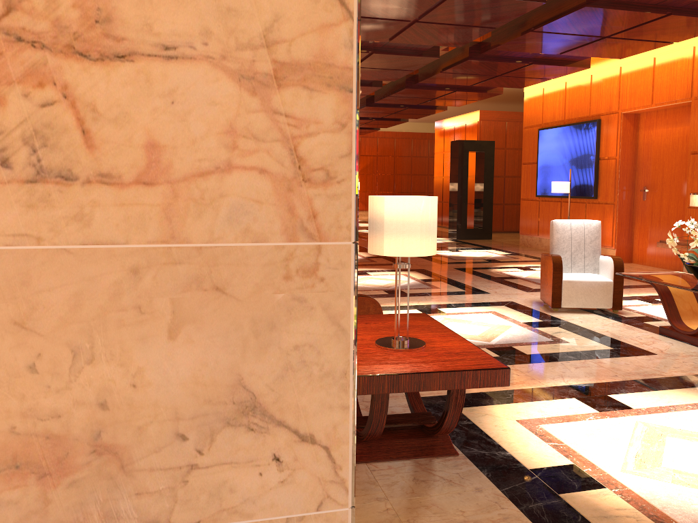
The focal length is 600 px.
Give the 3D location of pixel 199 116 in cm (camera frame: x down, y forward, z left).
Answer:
(-24, 120, 30)

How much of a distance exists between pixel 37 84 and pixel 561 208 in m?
12.2

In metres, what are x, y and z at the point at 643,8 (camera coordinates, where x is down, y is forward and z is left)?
(-2.55, 6.72, -3.28)

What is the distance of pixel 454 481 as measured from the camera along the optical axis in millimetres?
2703

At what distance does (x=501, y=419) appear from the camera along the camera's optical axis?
3.43 metres

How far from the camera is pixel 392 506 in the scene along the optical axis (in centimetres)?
249

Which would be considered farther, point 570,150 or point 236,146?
point 570,150

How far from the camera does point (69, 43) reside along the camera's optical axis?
1.13m

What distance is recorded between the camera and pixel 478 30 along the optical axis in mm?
7561

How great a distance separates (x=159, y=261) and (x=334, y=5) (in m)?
0.63

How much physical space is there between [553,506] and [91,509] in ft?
6.44

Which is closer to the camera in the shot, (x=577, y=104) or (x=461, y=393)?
(x=461, y=393)

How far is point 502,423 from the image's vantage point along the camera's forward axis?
11.1 ft

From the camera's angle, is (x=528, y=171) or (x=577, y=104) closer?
(x=577, y=104)

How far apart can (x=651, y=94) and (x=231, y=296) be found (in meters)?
10.3

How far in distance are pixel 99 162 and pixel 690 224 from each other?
5562 millimetres

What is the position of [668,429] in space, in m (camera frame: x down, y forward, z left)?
(1.06, 3.32, -1.76)

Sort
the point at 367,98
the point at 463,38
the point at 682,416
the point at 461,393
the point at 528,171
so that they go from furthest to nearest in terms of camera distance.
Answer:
the point at 367,98
the point at 528,171
the point at 463,38
the point at 682,416
the point at 461,393

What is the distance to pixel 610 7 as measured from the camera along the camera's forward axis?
661 centimetres

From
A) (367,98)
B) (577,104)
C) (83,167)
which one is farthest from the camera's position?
(367,98)

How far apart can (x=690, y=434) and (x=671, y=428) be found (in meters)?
0.10

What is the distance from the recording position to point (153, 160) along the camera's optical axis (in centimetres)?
119

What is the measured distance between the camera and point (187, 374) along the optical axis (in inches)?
48.7
